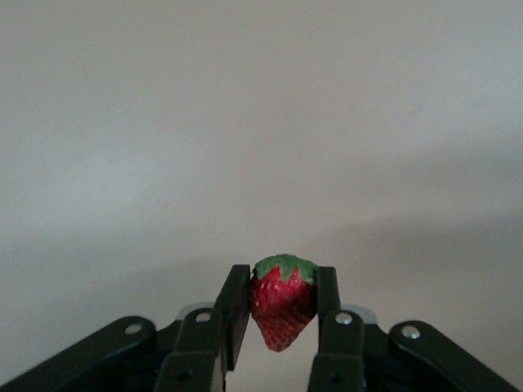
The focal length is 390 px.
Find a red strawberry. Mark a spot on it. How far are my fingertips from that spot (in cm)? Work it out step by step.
Where the fingertips would meet: pixel (282, 303), depth ~ 16.4 cm
Red strawberry: pixel (282, 302), depth ~ 14.0 cm
Ahead = object depth - fingertip depth = 14.0 - 16.4 = -2.4 cm
Right of the fingertips ~ 0.1 cm
Down from the fingertips ~ -0.9 cm
Straight-line distance = sqrt(ahead**2 + right**2 + down**2) = sqrt((-2.4)**2 + 0.1**2 + (-0.9)**2) = 2.6 cm
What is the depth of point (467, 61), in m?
0.286
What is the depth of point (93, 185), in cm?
28.2
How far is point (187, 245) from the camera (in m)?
0.281
